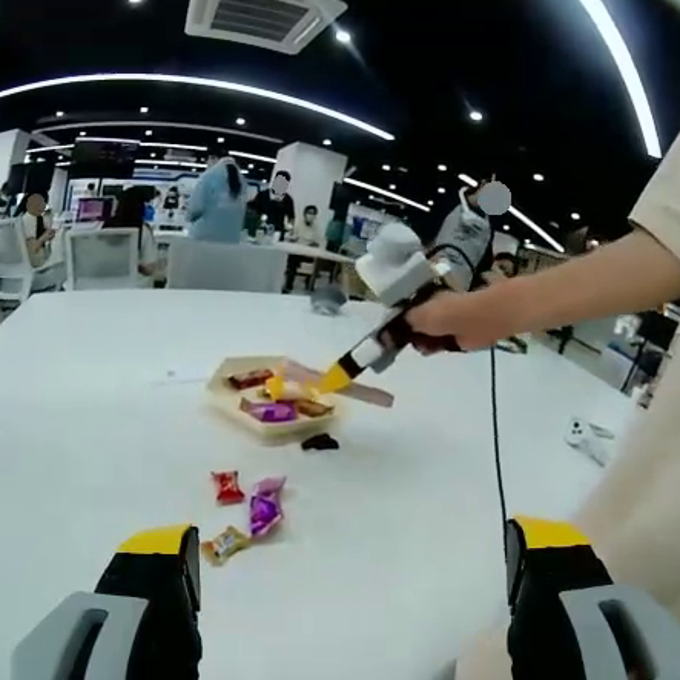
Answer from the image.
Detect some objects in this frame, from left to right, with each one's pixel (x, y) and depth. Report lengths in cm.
1. computer monitor: [99, 207]; 180.3 cm
2. white office chair: [103, 258]; 133.8 cm
3. white office chair: [191, 263]; 102.6 cm
4. beige hexagonal tray: [223, 396]; 45.5 cm
5. red wrapped candy: [229, 491]; 30.8 cm
6. purple wrapped candy: [264, 412]; 43.3 cm
7. purple wrapped candy: [266, 511]; 28.4 cm
8. black object: [323, 441]; 42.9 cm
9. gray bowl: [329, 300]; 101.5 cm
10. white game controller: [594, 441]; 59.9 cm

